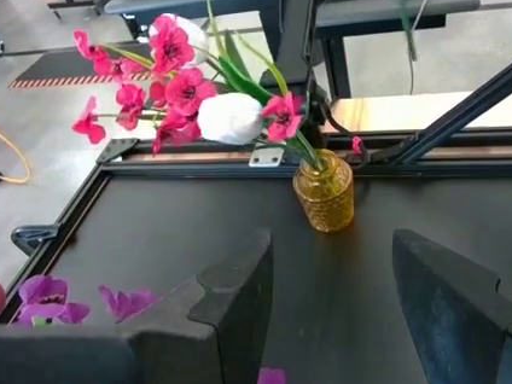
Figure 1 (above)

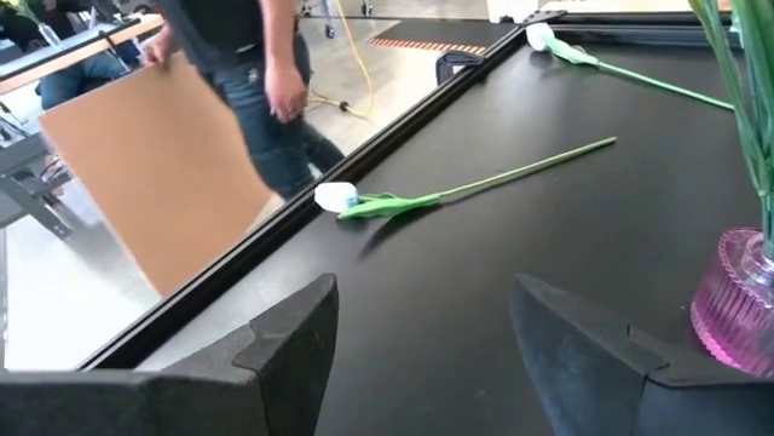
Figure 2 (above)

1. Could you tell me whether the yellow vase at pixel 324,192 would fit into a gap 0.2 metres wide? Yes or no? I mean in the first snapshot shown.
yes
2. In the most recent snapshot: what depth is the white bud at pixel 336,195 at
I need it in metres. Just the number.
0.427
